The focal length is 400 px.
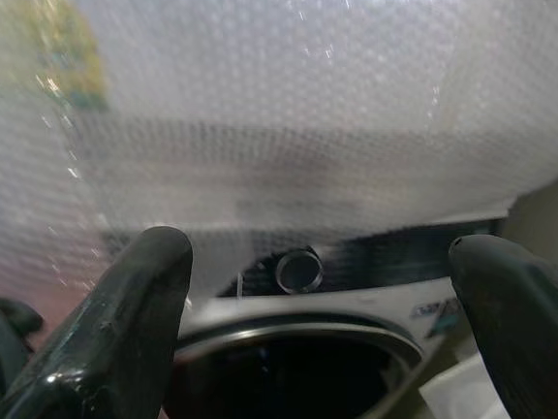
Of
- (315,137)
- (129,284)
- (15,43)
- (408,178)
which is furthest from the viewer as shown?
(408,178)

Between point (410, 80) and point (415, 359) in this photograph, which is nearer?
point (410, 80)

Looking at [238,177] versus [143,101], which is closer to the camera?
[143,101]

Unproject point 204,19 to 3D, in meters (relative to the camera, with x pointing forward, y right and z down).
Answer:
(0.211, -0.040, -0.103)

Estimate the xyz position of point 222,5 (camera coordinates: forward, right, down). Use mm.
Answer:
(207, -30, -110)

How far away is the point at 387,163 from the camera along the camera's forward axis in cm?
29.7

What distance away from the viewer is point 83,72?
0.218m

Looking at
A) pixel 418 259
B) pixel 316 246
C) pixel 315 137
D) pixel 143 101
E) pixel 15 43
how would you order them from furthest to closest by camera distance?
pixel 418 259
pixel 316 246
pixel 315 137
pixel 143 101
pixel 15 43

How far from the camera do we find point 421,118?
272 mm

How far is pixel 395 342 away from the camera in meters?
0.490

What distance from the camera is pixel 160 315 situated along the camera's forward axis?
7.7cm

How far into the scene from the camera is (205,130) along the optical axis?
25.8 centimetres

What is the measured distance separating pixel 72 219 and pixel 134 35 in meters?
0.124

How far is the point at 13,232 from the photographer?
0.811ft

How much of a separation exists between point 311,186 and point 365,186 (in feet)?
0.148

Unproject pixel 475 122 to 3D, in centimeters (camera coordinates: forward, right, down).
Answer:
(28.6, 14.8, -6.5)

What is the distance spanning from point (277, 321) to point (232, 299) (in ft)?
0.214

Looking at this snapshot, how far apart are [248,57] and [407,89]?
10.7 cm

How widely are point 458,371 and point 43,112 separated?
0.570m

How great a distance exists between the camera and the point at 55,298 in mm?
267

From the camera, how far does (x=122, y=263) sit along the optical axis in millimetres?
75

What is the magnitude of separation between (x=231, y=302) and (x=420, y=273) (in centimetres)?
22.6

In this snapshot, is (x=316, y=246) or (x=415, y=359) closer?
(x=316, y=246)
